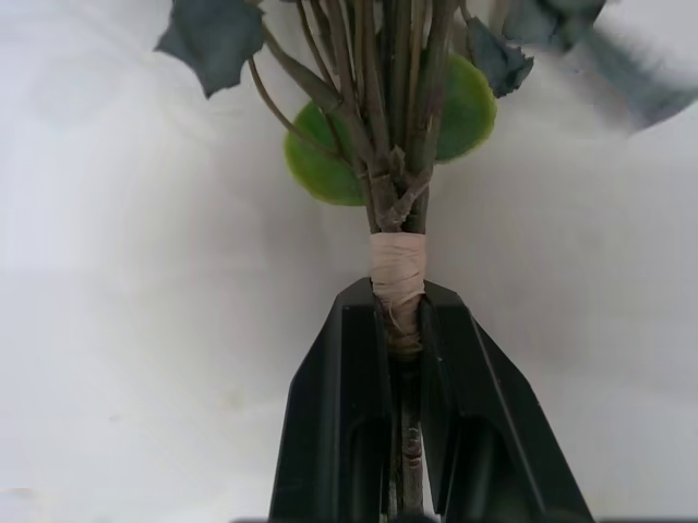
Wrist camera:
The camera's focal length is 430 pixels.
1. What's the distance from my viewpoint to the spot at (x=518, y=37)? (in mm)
Close to 102 millimetres.
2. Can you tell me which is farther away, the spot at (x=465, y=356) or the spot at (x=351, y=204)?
It's the spot at (x=351, y=204).
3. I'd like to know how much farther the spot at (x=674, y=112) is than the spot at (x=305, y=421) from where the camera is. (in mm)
Around 38 millimetres, I think.
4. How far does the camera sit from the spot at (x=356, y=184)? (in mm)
Depth: 92 millimetres.
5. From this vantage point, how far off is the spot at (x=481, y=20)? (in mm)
About 100 millimetres.
